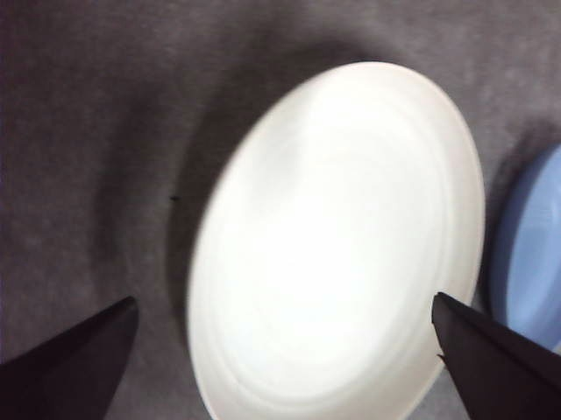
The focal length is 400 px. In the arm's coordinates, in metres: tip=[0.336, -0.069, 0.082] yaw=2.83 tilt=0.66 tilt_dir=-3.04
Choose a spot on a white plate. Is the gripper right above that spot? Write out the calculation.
White plate: at (333, 245)
Where the gripper would land: (212, 269)
Error right in the image ≈ 0.077 m
Error up in the image ≈ 0.000 m
Image right, in the arm's axes = (cos(yaw), sin(yaw)) = (cos(2.83), sin(2.83)) = (-0.952, 0.307)
Image up, in the arm's axes = (-sin(yaw), cos(yaw)) = (-0.307, -0.952)
Move = error right · image right + error up · image up = 0.077 · (-0.952, 0.307) + 0.000 · (-0.307, -0.952) = (-0.073, 0.024) m
Goal = tip + move = (0.336, -0.069) + (-0.073, 0.024) = (0.263, -0.045) m
Length of the move = √((-0.073)² + 0.024²) = 0.077 m
Lined up (within 0.02 m)? 0.077 ≥ 0.02, so no
